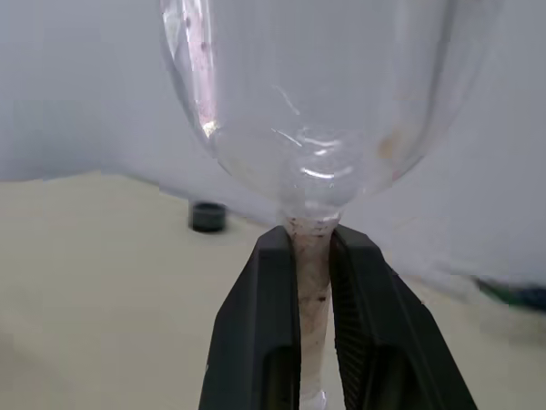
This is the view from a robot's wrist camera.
| the surface at (x=198, y=213) distance from viewpoint | 57.8 cm |
| the surface at (x=69, y=90) or the surface at (x=274, y=246) nearer camera | the surface at (x=274, y=246) |
| the surface at (x=273, y=276) z-depth | 7.1 cm |
| distance from camera to the surface at (x=296, y=247) | 8.7 cm |
| camera range to the surface at (x=326, y=220) | 8.5 cm |
| the surface at (x=273, y=276) to the surface at (x=69, y=90) dist | 93.8 cm |
